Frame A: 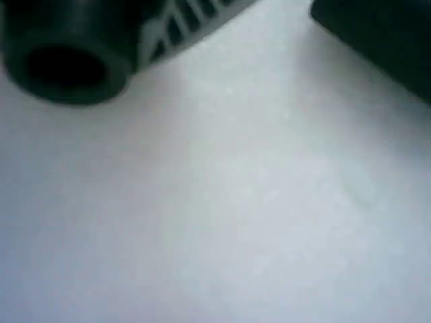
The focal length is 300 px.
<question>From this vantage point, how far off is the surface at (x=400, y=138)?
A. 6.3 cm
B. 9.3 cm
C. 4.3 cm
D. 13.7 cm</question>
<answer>D.</answer>
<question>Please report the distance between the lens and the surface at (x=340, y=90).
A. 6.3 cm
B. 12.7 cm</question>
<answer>B.</answer>
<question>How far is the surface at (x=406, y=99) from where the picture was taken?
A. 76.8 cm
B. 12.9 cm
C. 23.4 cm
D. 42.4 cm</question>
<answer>B.</answer>
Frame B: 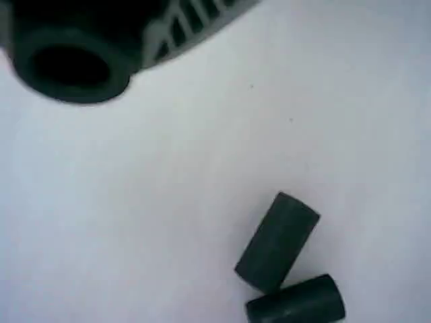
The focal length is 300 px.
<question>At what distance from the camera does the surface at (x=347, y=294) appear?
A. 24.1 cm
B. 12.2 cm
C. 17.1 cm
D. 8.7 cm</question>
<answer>A.</answer>
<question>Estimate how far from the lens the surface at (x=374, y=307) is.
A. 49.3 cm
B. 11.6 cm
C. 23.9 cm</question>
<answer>C.</answer>
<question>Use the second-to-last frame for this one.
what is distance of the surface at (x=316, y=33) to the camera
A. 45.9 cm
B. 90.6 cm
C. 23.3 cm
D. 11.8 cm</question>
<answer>D.</answer>
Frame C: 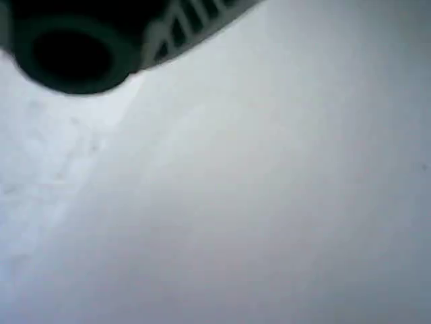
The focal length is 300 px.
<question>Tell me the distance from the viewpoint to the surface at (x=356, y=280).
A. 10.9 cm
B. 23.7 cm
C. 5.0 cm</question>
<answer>B.</answer>
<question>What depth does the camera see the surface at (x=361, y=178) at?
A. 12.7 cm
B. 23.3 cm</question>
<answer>B.</answer>
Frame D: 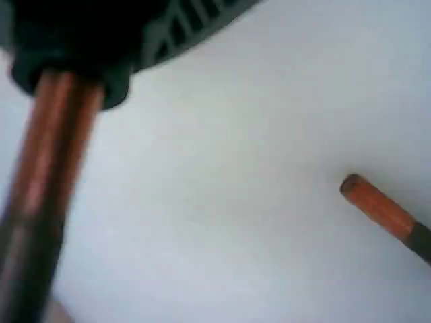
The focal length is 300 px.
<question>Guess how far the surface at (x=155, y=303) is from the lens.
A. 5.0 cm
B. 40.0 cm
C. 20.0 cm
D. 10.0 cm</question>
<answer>C.</answer>
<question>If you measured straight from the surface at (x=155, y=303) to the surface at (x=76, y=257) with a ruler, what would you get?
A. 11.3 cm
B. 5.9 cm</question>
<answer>B.</answer>
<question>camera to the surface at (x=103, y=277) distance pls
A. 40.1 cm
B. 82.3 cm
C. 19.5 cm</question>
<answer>C.</answer>
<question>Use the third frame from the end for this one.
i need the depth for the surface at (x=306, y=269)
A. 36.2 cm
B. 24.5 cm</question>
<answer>B.</answer>
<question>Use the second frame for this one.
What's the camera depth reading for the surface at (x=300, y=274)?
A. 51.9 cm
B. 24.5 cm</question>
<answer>B.</answer>
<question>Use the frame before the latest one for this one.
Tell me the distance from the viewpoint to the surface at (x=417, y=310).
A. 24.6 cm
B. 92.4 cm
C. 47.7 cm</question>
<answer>A.</answer>
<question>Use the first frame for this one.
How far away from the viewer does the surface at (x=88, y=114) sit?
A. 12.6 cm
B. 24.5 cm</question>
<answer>A.</answer>
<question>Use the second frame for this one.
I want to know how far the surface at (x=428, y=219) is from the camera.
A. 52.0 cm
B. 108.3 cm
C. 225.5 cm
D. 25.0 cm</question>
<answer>D.</answer>
